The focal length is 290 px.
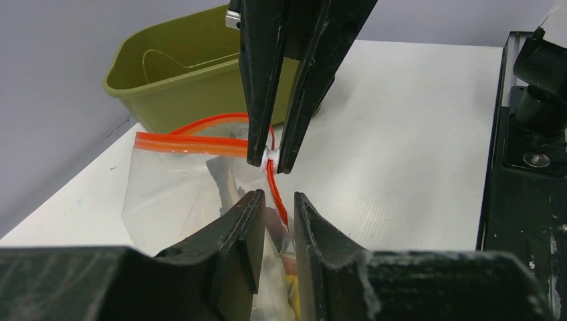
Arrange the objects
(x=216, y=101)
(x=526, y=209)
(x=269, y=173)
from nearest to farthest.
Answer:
(x=269, y=173)
(x=526, y=209)
(x=216, y=101)

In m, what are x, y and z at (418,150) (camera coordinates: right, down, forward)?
(0.208, -0.021, 0.460)

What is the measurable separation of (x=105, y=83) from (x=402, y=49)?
609 millimetres

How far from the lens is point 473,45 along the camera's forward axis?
2.165 feet

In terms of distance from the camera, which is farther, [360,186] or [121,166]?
[121,166]

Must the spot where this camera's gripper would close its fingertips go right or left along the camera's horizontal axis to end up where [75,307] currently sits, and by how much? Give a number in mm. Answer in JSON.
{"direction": "left", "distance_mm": 17}

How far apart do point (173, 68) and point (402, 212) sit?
1.926 ft

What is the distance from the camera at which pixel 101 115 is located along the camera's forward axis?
2.173 feet

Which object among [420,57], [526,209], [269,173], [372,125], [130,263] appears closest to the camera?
[130,263]

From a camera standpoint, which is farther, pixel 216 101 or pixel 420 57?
pixel 420 57

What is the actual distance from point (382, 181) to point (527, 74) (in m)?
0.230

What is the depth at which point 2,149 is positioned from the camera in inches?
20.68

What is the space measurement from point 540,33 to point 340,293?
0.470 m

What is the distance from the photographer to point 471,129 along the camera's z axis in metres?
0.469

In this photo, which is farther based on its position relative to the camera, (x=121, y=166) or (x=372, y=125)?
(x=121, y=166)

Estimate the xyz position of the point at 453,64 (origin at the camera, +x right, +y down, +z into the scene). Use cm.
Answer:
(34.3, -20.5, 59.4)

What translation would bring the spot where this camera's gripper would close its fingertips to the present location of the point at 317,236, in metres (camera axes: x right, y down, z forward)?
(0.014, 0.006, -0.061)

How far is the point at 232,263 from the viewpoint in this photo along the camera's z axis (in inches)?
2.96

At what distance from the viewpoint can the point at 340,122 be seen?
539mm

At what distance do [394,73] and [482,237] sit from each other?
386mm

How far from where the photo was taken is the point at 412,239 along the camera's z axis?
367 millimetres

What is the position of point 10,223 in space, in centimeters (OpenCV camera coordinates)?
(-52.1, 11.2, 54.0)

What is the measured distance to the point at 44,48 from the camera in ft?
1.773

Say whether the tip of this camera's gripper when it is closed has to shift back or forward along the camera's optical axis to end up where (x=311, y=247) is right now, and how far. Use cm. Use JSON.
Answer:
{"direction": "back", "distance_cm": 7.0}

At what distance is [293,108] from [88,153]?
2.195 feet

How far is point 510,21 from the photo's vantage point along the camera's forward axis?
0.605 metres

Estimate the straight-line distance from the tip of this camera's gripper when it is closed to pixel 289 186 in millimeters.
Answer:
312
